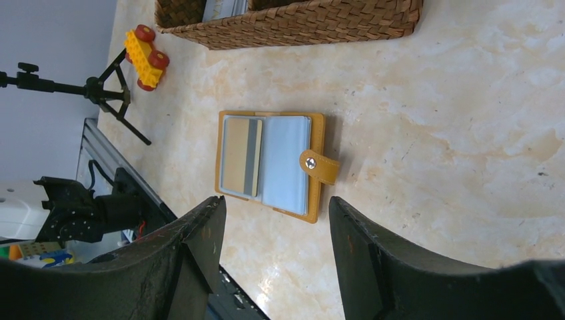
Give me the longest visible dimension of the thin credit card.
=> Roughly 3.4 inches.
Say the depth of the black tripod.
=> 15.7 inches, roughly.
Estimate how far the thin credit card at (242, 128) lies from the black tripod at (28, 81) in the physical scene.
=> I get 12.8 inches.
